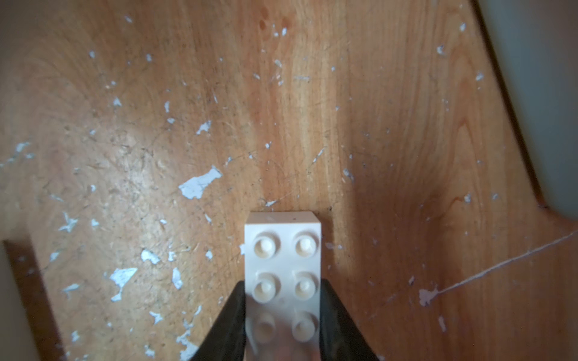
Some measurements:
1. In the end effector's frame, what displacement reaches the white lego brick at <283, 250>? Reply in plain English.
Approximately 0.1 cm to the left, 2.5 cm up and 0.0 cm forward.
